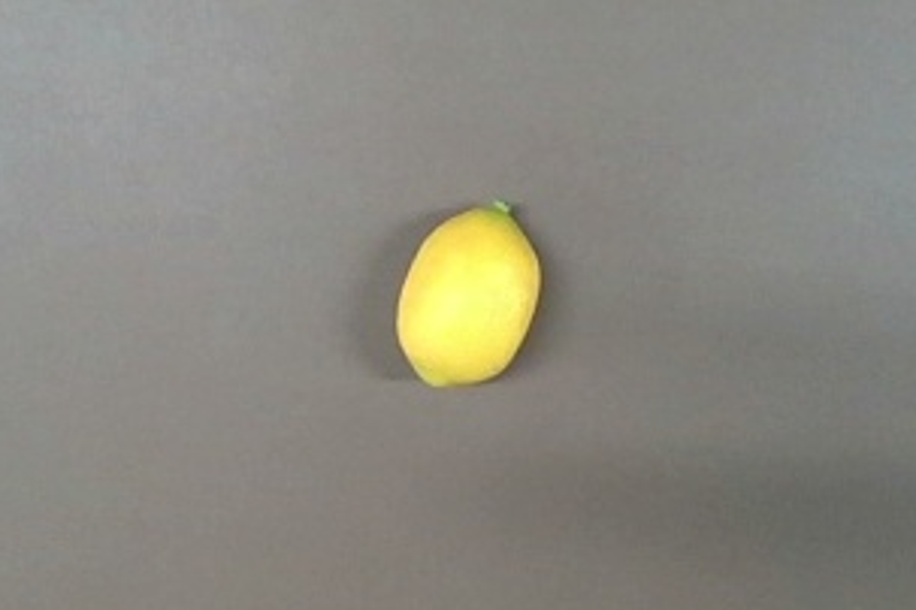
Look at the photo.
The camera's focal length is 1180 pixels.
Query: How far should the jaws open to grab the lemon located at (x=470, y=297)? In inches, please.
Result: That'd be about 2.4 in.
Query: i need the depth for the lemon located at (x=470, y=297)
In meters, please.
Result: 0.540 m.
